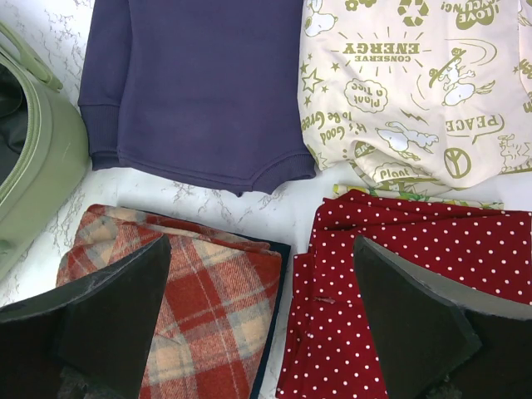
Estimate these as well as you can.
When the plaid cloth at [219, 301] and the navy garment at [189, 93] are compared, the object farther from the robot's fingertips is the navy garment.
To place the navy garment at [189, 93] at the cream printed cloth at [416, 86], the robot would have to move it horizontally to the right in the image.
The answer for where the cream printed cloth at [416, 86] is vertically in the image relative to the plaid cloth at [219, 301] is up.
